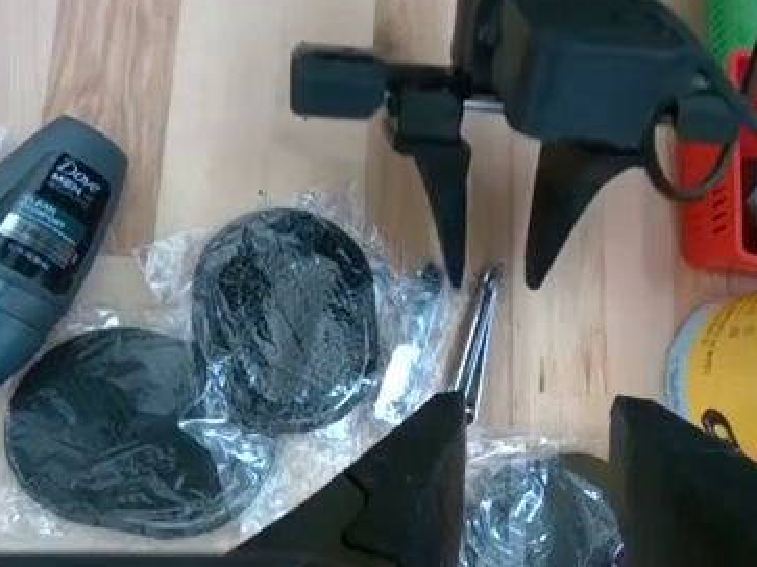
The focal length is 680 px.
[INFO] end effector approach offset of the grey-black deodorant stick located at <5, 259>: 5 in.
